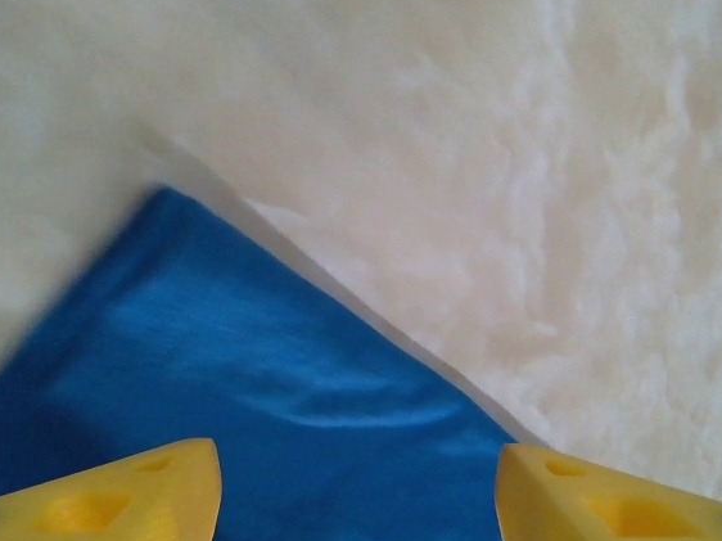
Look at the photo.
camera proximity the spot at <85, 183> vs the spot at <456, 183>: the spot at <85, 183>
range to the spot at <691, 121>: 23.2 cm
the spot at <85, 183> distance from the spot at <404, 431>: 13.0 cm
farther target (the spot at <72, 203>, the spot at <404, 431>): the spot at <404, 431>
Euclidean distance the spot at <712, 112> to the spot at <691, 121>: 1.6 cm
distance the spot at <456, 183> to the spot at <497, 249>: 3.3 cm
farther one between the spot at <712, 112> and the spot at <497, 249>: the spot at <712, 112>
